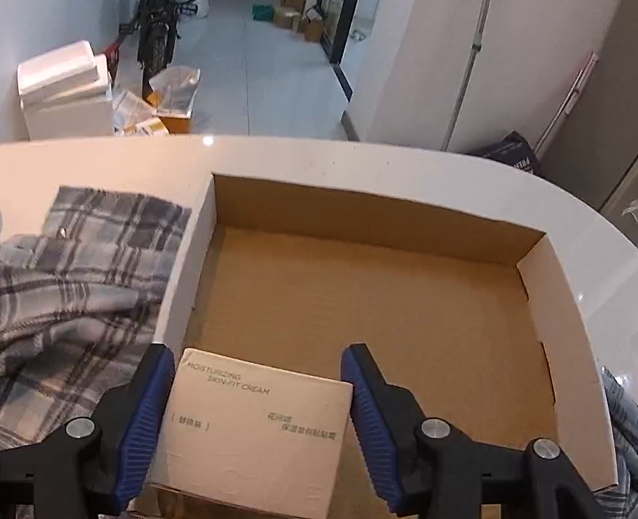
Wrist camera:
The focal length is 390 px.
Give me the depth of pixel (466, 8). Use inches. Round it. about 43 inches
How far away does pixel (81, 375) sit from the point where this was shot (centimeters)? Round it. about 16 centimeters
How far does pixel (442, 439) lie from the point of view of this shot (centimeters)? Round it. about 8 centimeters
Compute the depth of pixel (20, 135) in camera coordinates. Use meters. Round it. about 0.93 meters
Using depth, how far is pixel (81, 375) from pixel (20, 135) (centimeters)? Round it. about 121 centimeters
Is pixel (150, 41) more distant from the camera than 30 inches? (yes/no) yes
